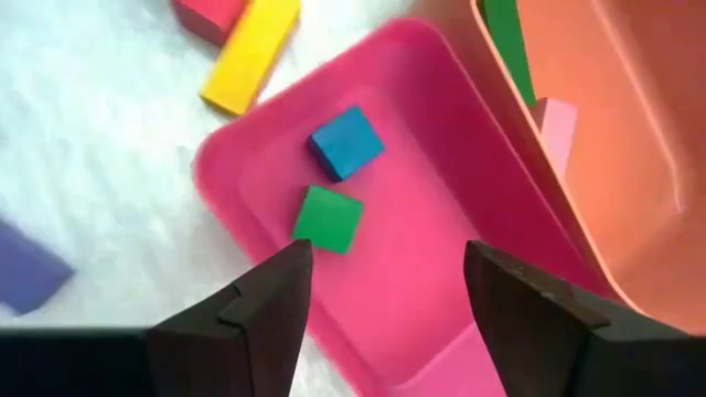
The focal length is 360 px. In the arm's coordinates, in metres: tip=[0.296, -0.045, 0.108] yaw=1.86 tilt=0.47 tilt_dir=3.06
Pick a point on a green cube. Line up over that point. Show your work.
Green cube: pixel (332, 211)
Spot straight below the gripper: (344, 247)
Gap right in the image ≈ -0.006 m
Gap up in the image ≈ 0.019 m
Image right, in the arm's axes = (cos(yaw), sin(yaw)) = (cos(1.86), sin(1.86)) = (-0.285, 0.958)
Image up, in the arm's axes = (-sin(yaw), cos(yaw)) = (-0.958, -0.285)
Move = gap right × image right + gap up × image up = -0.006 × (-0.285, 0.958) + 0.019 × (-0.958, -0.285) = (-0.016, -0.011) m
New position = tip + move = (0.296, -0.045) + (-0.016, -0.011) = (0.280, -0.056) m
Distance to move = √((-0.016)² + (-0.011)²) = 0.019 m
Lined up before moving (within 0.02 m)? 0.019 < 0.02, so yes
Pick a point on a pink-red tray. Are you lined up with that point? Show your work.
Pink-red tray: pixel (447, 192)
Spot straight below the gripper: (344, 247)
Gap right in the image ≈ 0.074 m
Gap up in the image ≈ 0.033 m
Image right, in the arm's axes = (cos(yaw), sin(yaw)) = (cos(1.86), sin(1.86)) = (-0.285, 0.958)
Image up, in the arm's axes = (-sin(yaw), cos(yaw)) = (-0.958, -0.285)
Move = gap right × image right + gap up × image up = 0.074 × (-0.285, 0.958) + 0.033 × (-0.958, -0.285) = (-0.053, 0.061) m
New position = tip + move = (0.296, -0.045) + (-0.053, 0.061) = (0.243, 0.016) m
Distance to move = √((-0.053)² + 0.061²) = 0.081 m
Lined up (within 0.02 m)? 0.081 ≥ 0.02, so no
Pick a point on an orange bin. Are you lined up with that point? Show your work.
Orange bin: pixel (616, 50)
Spot straight below the gripper: (344, 247)
Gap right in the image ≈ 0.212 m
Gap up in the image ≈ 0.144 m
Image right, in the arm's axes = (cos(yaw), sin(yaw)) = (cos(1.86), sin(1.86)) = (-0.285, 0.958)
Image up, in the arm's axes = (-sin(yaw), cos(yaw)) = (-0.958, -0.285)
Move = gap right × image right + gap up × image up = 0.212 × (-0.285, 0.958) + 0.144 × (-0.958, -0.285) = (-0.198, 0.162) m
New position = tip + move = (0.296, -0.045) + (-0.198, 0.162) = (0.098, 0.117) m
Distance to move = √((-0.198)² + 0.162²) = 0.256 m
Lined up (within 0.02 m)? 0.256 ≥ 0.02, so no
